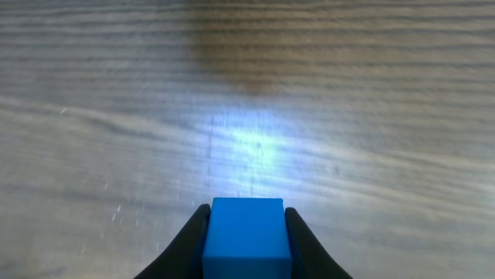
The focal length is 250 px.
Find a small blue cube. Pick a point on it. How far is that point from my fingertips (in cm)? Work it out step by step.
Where the fingertips would meet: at (247, 220), depth ≈ 9.9 cm
Small blue cube: at (246, 253), depth ≈ 7.1 cm
Ahead = object depth - fingertip depth = 7.1 - 9.9 = -2.8 cm
Right of the fingertips ≈ 0.0 cm
Down from the fingertips ≈ 0.0 cm
Straight-line distance = √(ahead² + right² + down²) = √((-2.8)² + 0.0² + 0.0²) = 2.8 cm
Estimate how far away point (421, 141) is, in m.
0.187
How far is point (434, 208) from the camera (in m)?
0.205
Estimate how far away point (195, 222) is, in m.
0.077
